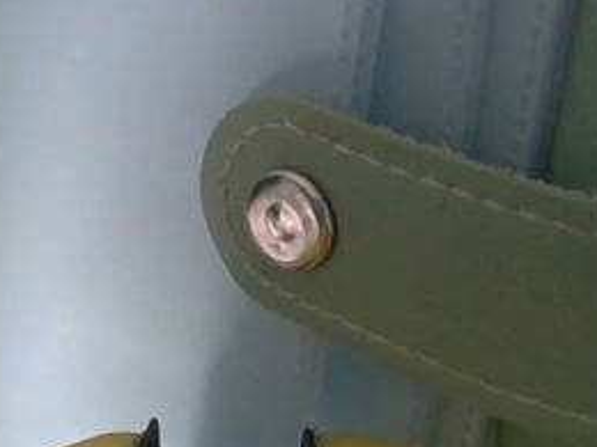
Give me the depth of pixel 164,193.
A) 196 mm
B) 97 mm
B

how far away is pixel 148,76 from pixel 159,24
6 mm

checking depth order, pixel 508,354 or pixel 26,285 nearer the camera?
A) pixel 508,354
B) pixel 26,285
A

